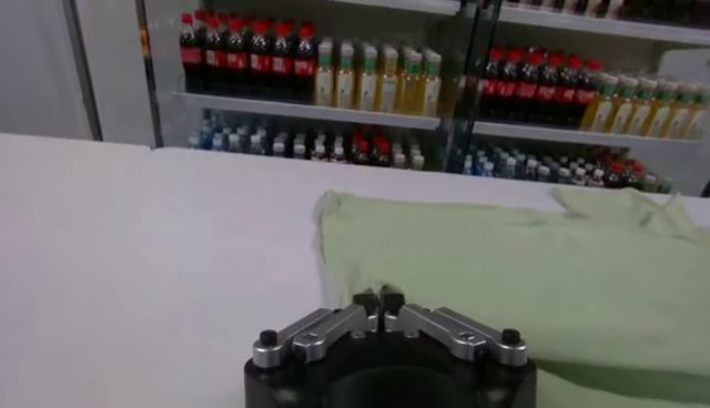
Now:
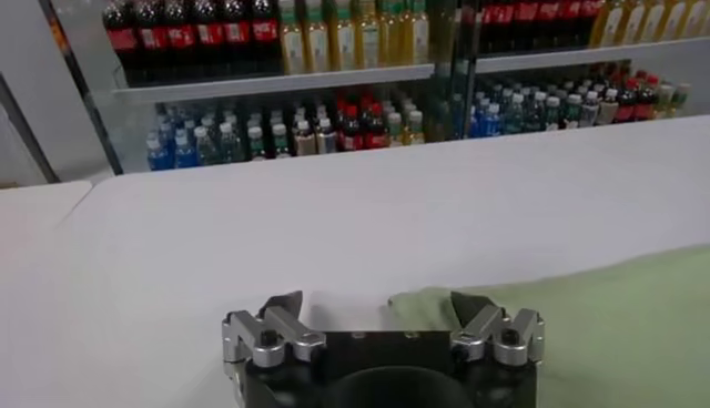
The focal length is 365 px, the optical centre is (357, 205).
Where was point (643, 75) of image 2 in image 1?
[632, 164]
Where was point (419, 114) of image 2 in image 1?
[422, 159]
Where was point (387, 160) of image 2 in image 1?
[354, 171]
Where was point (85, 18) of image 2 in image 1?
[167, 34]
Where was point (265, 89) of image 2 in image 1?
[294, 113]
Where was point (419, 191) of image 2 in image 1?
[366, 193]
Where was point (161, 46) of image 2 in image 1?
[219, 65]
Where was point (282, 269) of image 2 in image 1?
[257, 215]
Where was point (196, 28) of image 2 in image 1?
[249, 56]
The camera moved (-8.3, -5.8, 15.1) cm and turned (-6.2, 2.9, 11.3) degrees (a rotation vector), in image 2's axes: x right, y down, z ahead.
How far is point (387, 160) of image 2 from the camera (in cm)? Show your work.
Match in image 1: (354, 171)
Lens distortion: small
With the camera's turn undone = (354, 171) rotated by (6.2, -2.9, -11.3) degrees = (325, 134)
Shift in x = 325 - 387 = -62 px
Pixels from centre = 325 - 357 = -32 px
Depth = (focal length × move right - pixels from centre × move ahead) / shift = (365 × (-8.3) - (-32) × 15.1) / (-62) = (-3029.5 - (-483.2)) / (-62) = -2546.3 / (-62) = 41.1 cm
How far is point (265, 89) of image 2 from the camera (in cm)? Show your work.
Match in image 1: (294, 113)
Lens distortion: small
With the camera's turn undone = (294, 113) rotated by (6.2, -2.9, -11.3) degrees = (251, 85)
Shift in x = 251 - 265 = -14 px
Pixels from centre = 251 - 357 = -106 px
Depth = (focal length × move right - pixels from centre × move ahead) / shift = (365 × (-8.3) - (-106) × 15.1) / (-14) = (-3029.5 - (-1600.6)) / (-14) = -1428.9 / (-14) = 102.1 cm
